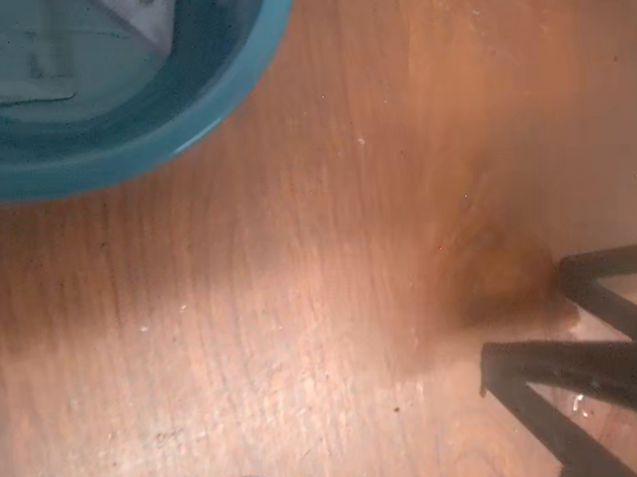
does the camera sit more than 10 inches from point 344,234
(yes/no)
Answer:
No.
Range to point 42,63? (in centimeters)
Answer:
I'd estimate 15.8 centimeters.
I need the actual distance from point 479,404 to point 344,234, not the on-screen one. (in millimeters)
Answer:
That's roughly 88 millimeters.
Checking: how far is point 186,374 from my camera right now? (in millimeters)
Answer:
186 millimeters.
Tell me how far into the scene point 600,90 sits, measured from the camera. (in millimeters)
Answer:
It's roughly 222 millimeters from the lens.
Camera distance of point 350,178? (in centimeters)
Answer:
Roughly 19.4 centimeters.
